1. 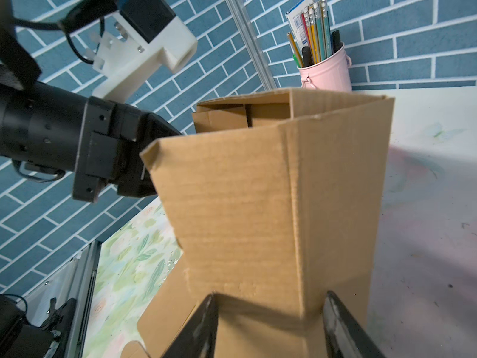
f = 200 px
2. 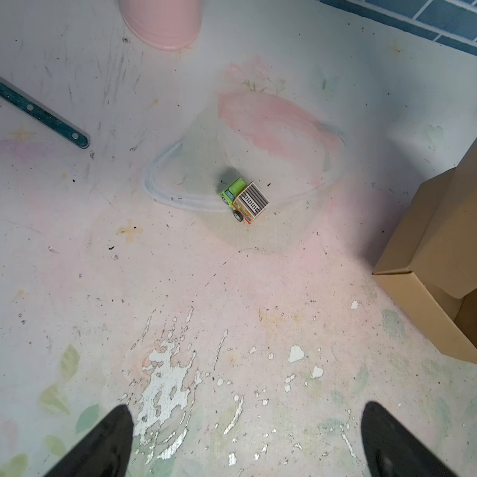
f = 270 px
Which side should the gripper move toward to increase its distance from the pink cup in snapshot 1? Left.
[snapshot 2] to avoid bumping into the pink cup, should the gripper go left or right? Right.
